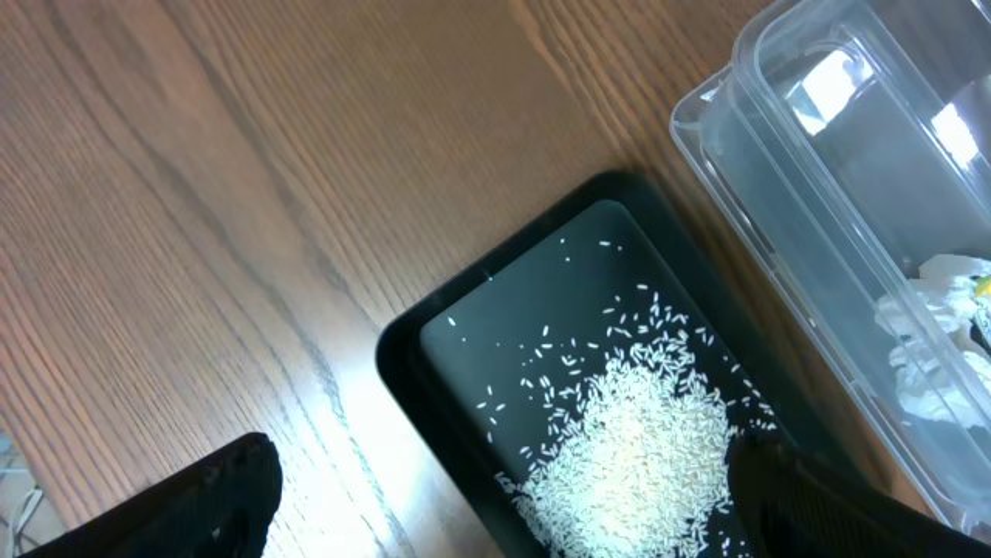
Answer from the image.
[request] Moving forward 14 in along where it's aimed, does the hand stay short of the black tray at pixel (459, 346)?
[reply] no
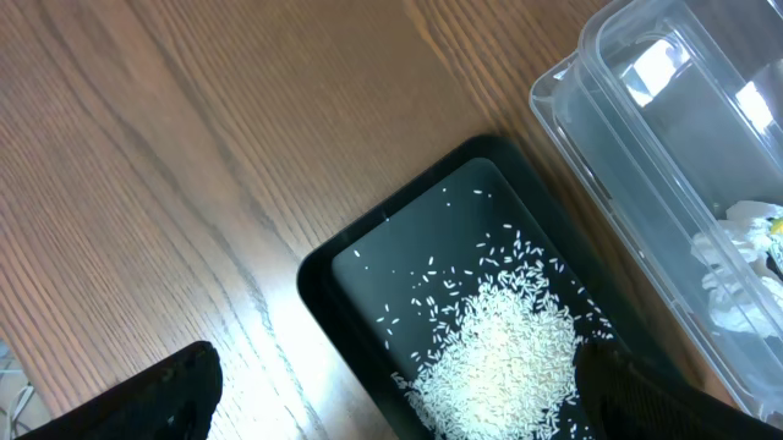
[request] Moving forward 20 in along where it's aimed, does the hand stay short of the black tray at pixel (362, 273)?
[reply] no
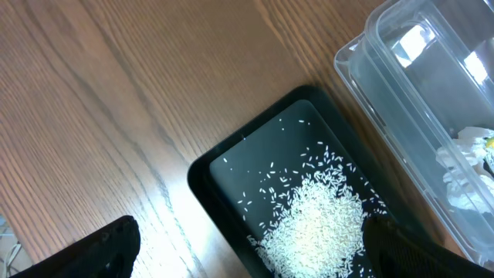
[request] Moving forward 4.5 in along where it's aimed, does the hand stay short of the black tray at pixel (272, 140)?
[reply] yes
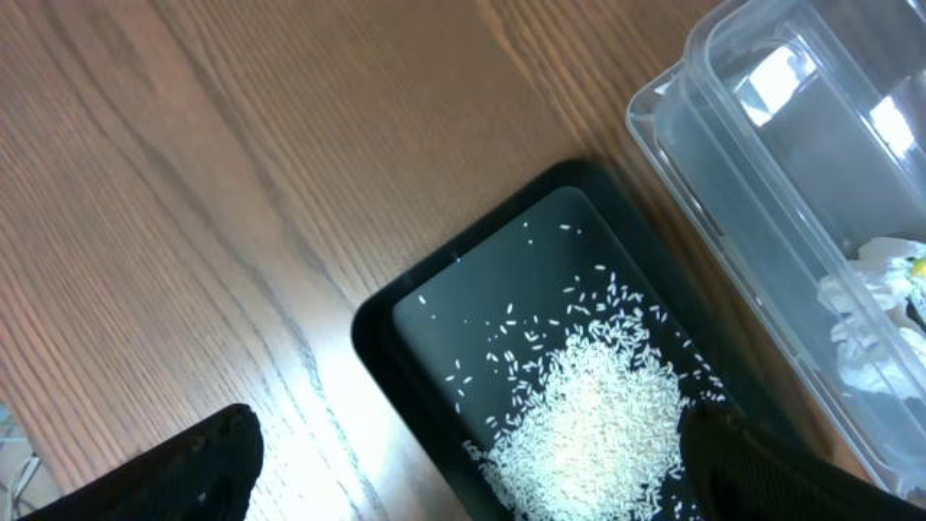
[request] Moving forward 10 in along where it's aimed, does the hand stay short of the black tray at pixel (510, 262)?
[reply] no
